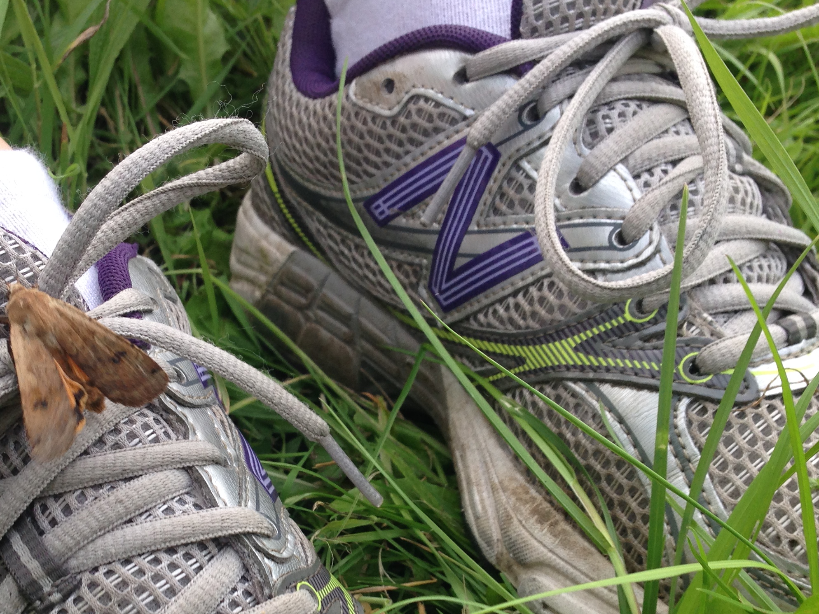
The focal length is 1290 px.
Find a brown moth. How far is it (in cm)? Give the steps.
Location: (71, 369)
Endpoints: (9, 284), (135, 408)
Apparent span = √((135 − 9)² + (408 − 284)²) = 177 px
Physical span ≈ 4.0 cm
Distance from the camera = focal length × physical span / apparent span = 1290 × 4.0 / 177 = 29.2 cm
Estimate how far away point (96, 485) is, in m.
0.331
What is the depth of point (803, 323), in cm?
38.3
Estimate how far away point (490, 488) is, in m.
0.413
